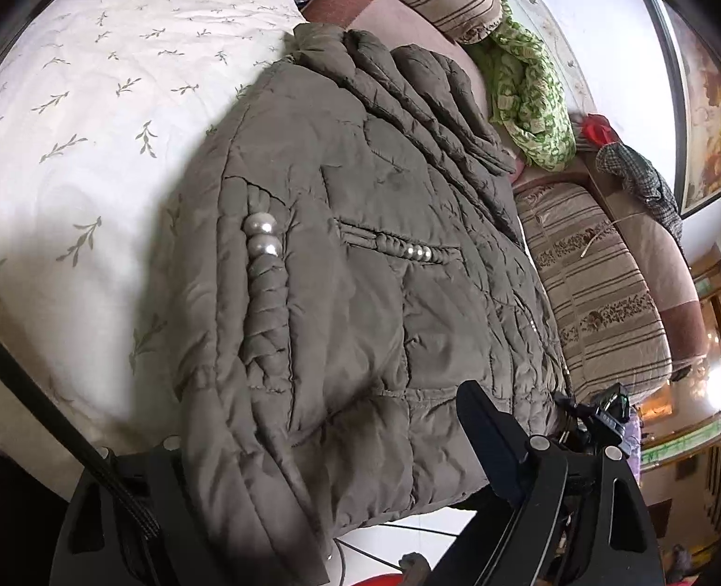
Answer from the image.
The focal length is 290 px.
How far is the surface at (198, 129) from me, looking through this camera? Round it.
Answer:
approximately 5in
Which is closer to the camera if you compare the surface at (251, 131) and the surface at (529, 379)?
Answer:
the surface at (251, 131)
Guess how far the surface at (282, 233) is from the lens. Round it.
Answer:
approximately 4in
the depth at the surface at (334, 92)? Round it.
Answer:
approximately 8in
